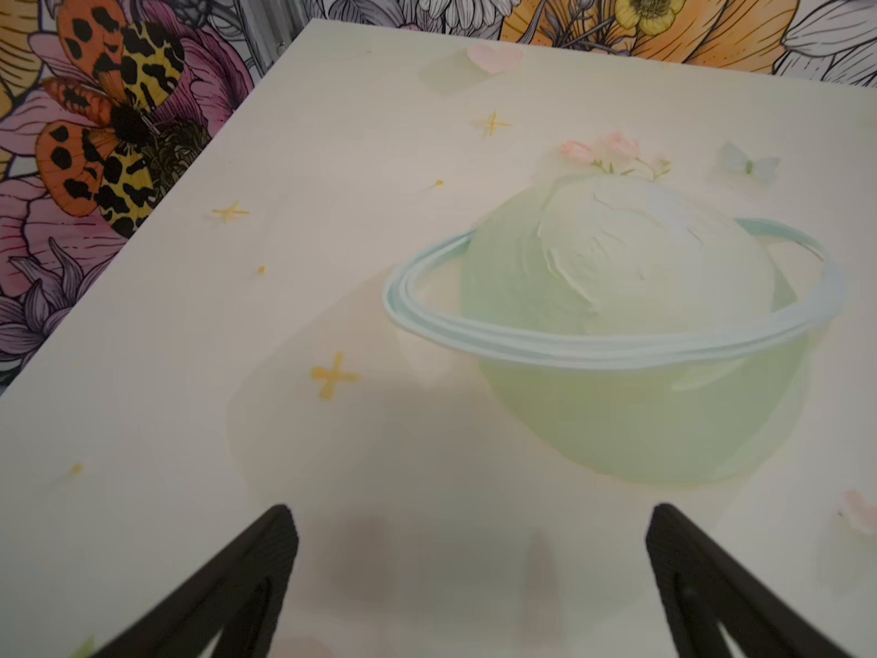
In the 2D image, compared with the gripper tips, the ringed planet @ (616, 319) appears higher.
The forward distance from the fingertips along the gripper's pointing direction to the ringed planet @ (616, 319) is 12.2 centimetres.
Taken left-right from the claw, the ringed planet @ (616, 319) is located 7.8 centimetres to the right.
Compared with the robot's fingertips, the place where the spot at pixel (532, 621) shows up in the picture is lower.
